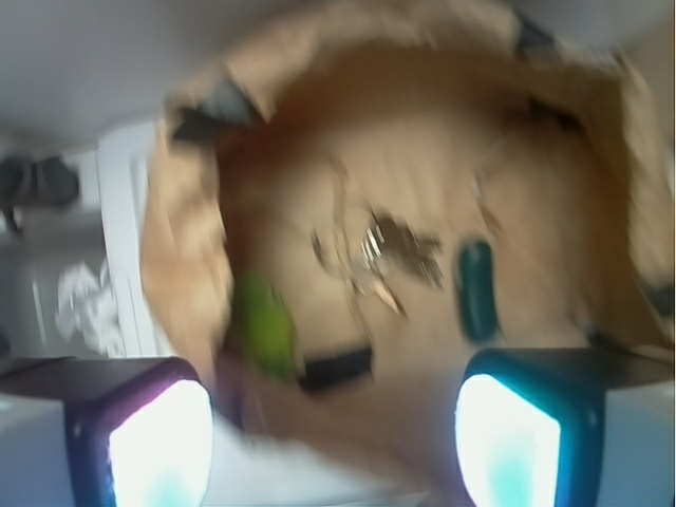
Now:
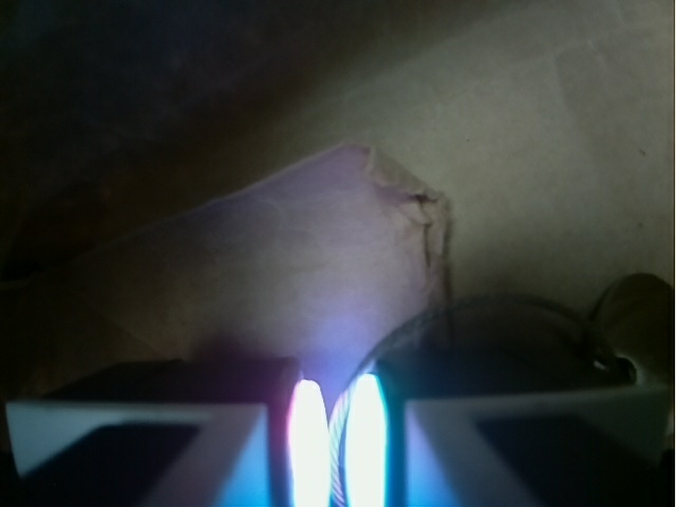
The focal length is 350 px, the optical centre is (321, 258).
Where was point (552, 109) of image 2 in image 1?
[384, 147]
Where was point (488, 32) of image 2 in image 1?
[374, 122]
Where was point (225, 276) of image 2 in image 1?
[285, 171]
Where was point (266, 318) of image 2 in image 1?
[296, 186]
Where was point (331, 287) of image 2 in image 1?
[317, 181]
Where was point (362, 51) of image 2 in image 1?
[340, 117]
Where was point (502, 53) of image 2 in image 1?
[376, 129]
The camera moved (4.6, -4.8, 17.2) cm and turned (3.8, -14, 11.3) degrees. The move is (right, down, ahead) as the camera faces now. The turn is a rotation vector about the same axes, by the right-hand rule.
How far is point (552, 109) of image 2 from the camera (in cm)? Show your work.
In image 1: (384, 147)
Lens distortion: too large to triangulate
Depth by eye ≈ 6.0 cm
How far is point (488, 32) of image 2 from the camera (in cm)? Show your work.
In image 1: (374, 122)
Lens distortion: too large to triangulate
Depth by eye ≈ 6.2 cm
